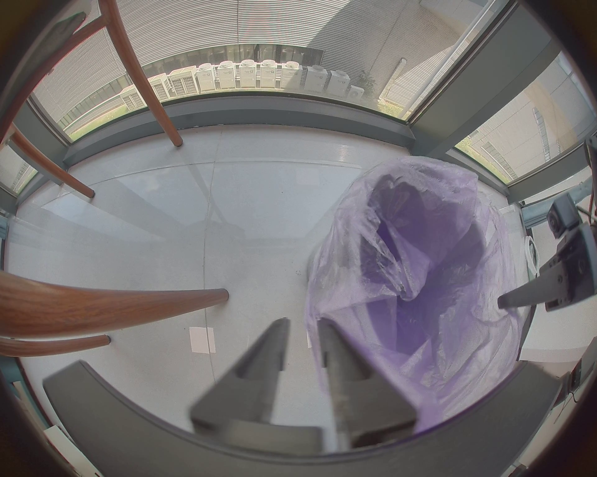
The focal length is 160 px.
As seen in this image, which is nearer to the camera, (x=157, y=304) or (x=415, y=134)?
(x=157, y=304)

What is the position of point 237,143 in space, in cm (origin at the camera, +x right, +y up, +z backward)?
(-16.3, 25.6, -37.5)

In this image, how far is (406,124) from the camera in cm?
45.4

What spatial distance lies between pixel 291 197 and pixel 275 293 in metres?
0.21

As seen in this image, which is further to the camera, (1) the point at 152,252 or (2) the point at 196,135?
(2) the point at 196,135

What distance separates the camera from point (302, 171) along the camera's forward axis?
38.8 cm

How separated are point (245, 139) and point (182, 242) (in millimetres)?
306

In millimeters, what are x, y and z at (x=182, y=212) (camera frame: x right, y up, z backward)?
(-264, 61, -315)

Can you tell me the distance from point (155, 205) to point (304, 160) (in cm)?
39.3

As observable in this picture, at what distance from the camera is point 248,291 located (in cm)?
30.8

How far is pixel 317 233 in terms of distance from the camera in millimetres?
360

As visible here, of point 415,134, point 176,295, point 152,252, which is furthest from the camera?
point 415,134

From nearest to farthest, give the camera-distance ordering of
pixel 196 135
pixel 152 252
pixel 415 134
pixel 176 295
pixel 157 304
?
pixel 157 304, pixel 176 295, pixel 152 252, pixel 196 135, pixel 415 134

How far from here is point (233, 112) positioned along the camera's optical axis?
1.144 feet

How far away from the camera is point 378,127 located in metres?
0.42

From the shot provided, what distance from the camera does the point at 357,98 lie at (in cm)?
39.3

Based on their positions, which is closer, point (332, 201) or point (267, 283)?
point (267, 283)

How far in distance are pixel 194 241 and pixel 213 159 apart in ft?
0.69

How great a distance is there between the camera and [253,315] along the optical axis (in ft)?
0.98

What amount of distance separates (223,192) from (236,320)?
280 mm

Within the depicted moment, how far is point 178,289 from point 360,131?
0.65 metres

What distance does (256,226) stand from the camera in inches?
13.35

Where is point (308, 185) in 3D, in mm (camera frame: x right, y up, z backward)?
(23, 130, -382)
